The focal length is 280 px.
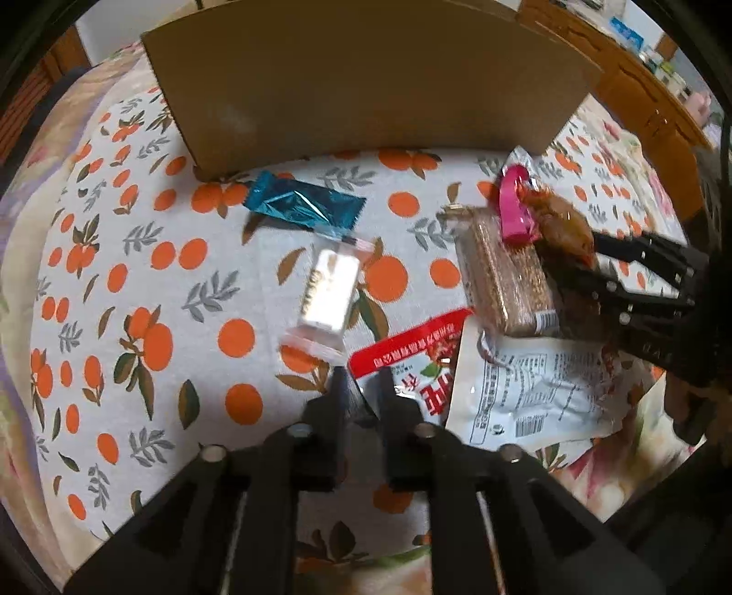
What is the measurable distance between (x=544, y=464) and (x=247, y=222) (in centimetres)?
24.1

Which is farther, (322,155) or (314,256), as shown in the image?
(322,155)

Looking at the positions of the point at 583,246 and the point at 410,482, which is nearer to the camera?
the point at 410,482

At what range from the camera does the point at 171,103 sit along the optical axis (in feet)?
0.312

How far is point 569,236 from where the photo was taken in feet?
0.450

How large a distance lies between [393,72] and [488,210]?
104mm

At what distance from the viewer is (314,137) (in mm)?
160

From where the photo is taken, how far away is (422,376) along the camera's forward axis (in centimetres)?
13.1

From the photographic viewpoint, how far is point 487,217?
155 millimetres

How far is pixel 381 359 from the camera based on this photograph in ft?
0.446

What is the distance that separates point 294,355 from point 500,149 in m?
0.236

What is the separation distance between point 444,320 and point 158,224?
19.8cm

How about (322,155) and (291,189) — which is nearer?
(291,189)

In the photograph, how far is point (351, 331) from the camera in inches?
5.71

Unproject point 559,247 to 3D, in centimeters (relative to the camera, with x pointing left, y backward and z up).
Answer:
(-12.3, -14.3, 3.6)

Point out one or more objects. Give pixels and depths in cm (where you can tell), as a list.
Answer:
- pink pack (563,224): 13.7 cm
- clear-wrapped grain bar (503,279)
- red-and-white snack pack (412,362): 13.4 cm
- blue wrapper (307,206): 14.8 cm
- clear-wrapped white bar (327,293)
- orange-print tablecloth (137,275): 14.0 cm

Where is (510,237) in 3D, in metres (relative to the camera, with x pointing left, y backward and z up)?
(-0.086, -0.145, 0.039)

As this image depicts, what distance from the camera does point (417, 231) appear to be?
16.8cm
